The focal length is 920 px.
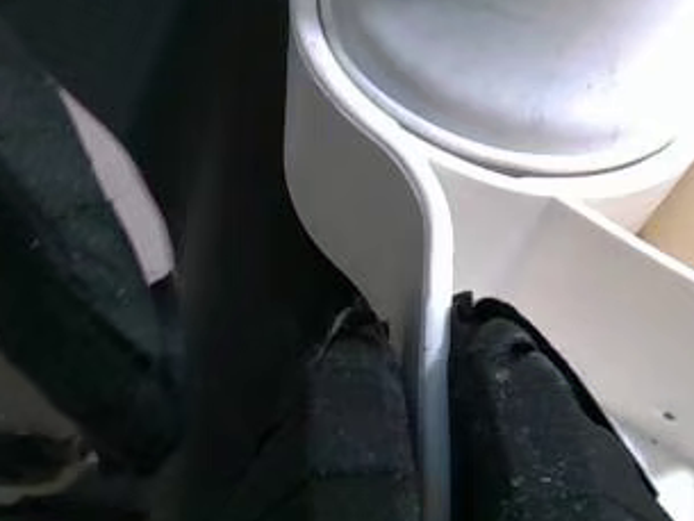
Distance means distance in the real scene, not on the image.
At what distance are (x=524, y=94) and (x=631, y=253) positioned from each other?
0.028 metres

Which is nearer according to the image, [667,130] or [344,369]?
[344,369]

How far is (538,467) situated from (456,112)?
5.6 cm

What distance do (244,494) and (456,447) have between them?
20 millimetres

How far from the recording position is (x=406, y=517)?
6.6 cm

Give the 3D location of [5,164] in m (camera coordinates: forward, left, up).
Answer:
(0.101, 0.038, 0.011)

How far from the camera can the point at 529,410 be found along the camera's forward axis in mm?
76

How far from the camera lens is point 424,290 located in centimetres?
9.7

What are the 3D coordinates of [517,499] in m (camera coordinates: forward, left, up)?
(0.068, -0.012, -0.017)

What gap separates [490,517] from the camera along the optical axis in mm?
71

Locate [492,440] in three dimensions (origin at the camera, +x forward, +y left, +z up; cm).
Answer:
(7.4, -1.2, -1.4)

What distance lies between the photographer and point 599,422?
0.263ft

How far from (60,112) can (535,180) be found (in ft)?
0.200

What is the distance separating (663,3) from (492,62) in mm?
21

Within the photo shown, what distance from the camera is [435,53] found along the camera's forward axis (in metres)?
0.113

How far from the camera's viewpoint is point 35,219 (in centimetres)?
10.1

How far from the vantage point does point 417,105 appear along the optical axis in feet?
0.379

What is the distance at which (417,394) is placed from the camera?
0.296 ft

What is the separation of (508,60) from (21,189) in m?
0.059
